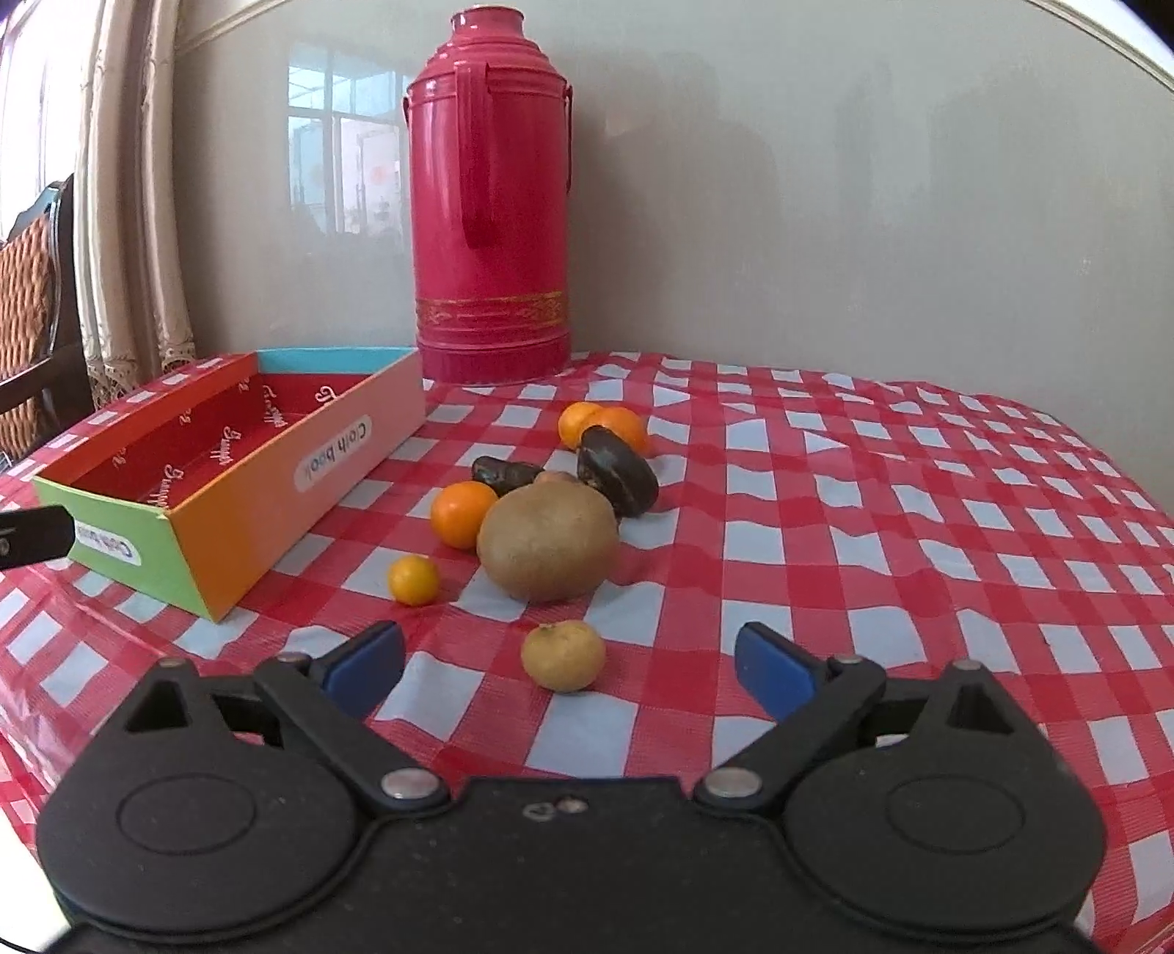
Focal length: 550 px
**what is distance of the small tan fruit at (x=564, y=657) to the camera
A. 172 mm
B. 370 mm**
A

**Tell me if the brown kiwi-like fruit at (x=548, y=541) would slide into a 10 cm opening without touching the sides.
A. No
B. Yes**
B

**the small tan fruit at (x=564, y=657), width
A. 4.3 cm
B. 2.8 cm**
B

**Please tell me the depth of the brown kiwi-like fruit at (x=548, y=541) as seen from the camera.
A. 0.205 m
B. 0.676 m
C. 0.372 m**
A

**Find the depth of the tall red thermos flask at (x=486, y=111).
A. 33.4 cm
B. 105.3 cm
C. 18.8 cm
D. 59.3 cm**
A

